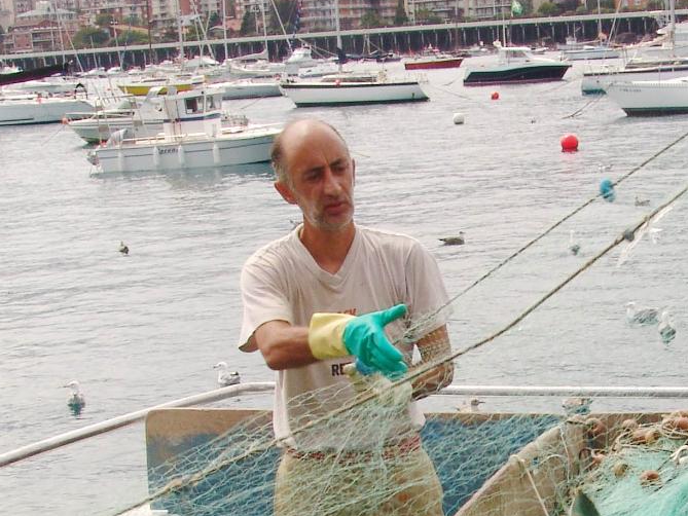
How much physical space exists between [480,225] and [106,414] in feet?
38.2

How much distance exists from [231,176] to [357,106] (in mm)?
27796

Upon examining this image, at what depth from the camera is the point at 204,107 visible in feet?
145

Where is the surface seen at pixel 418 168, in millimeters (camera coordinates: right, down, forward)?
(2002, -2397, 36940)

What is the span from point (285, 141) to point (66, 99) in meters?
67.8

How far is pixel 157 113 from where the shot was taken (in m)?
42.6

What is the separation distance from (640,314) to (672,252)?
256 inches

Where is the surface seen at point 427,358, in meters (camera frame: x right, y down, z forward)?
(0.23, 0.28, 3.83)

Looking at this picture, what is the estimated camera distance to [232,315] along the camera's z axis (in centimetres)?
1914

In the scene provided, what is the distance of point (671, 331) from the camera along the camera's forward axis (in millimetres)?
13672

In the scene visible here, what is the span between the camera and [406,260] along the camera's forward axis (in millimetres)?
4005

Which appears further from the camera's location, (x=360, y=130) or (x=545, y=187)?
(x=360, y=130)

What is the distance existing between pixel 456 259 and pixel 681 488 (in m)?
16.6

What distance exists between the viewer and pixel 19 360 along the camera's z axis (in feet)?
57.9

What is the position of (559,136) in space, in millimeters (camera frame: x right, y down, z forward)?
(6585, -3756, 41728)

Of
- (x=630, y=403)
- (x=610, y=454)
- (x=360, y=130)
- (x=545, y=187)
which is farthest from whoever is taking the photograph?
(x=360, y=130)

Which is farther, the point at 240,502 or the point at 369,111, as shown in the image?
the point at 369,111

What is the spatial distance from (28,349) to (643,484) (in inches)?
574

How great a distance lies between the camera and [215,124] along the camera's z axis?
41.6 metres

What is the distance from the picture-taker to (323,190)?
3.80 meters

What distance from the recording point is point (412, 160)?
128ft

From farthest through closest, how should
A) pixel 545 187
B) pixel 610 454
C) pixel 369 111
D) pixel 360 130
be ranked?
pixel 369 111 → pixel 360 130 → pixel 545 187 → pixel 610 454

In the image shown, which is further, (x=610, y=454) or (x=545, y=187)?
(x=545, y=187)
